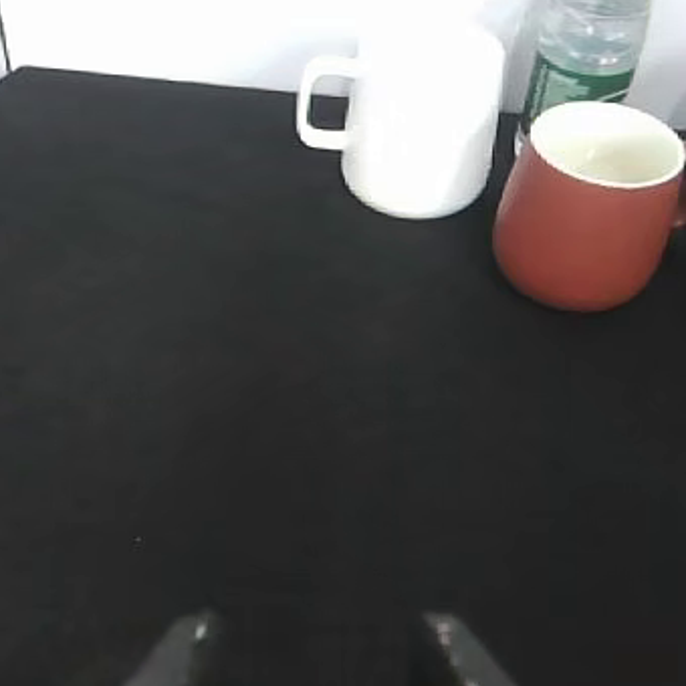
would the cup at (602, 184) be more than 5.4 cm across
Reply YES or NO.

YES

